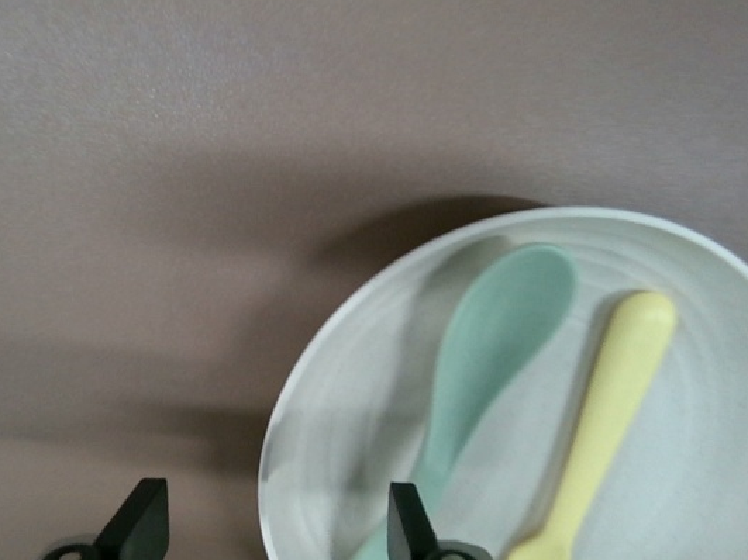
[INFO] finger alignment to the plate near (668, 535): right by 162 millimetres, down by 35 millimetres
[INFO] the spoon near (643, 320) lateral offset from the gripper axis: right by 130 millimetres
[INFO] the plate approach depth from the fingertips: 63 millimetres
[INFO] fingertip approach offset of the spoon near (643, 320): 36 millimetres
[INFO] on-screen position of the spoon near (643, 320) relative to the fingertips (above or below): above
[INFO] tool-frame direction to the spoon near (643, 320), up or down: up
